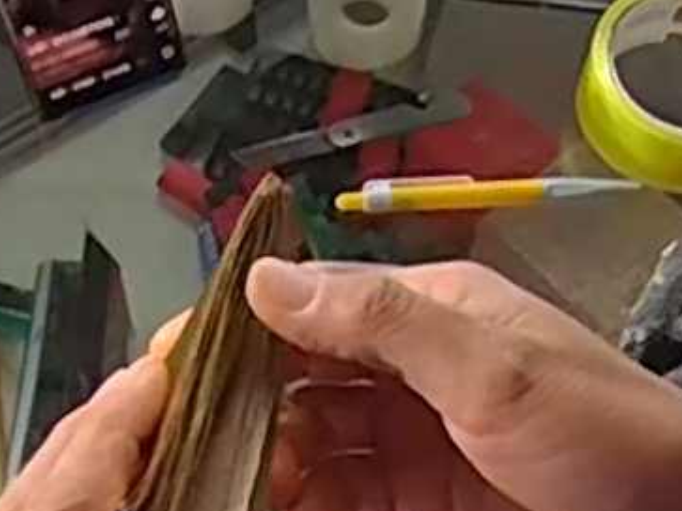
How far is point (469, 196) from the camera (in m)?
0.579
